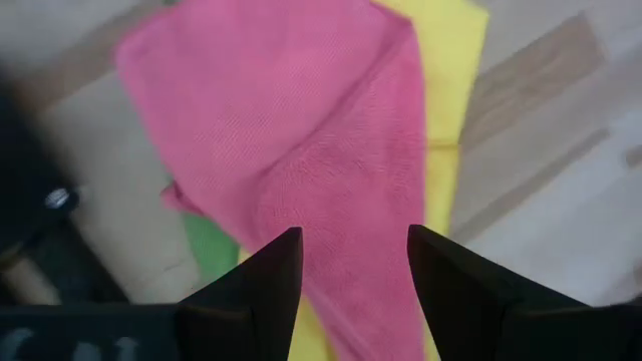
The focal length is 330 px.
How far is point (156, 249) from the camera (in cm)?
22.4
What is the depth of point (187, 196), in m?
0.19
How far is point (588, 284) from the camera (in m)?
0.27
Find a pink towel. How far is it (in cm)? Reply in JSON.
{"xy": [351, 252], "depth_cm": 20.4}
